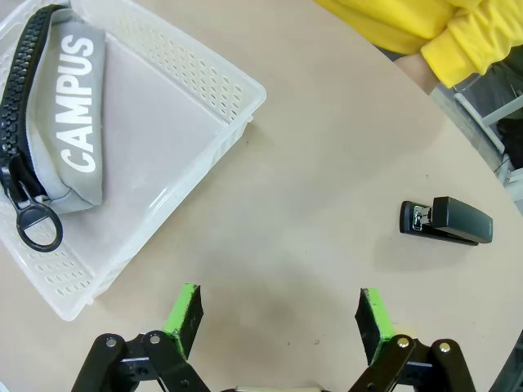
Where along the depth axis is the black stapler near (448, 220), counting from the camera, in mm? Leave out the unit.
199
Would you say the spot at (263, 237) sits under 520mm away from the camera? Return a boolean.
true
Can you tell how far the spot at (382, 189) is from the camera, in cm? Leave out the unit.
25.2
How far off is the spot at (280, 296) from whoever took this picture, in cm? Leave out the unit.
23.8
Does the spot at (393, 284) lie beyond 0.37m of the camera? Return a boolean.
false
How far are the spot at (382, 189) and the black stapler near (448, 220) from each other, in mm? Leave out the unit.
70
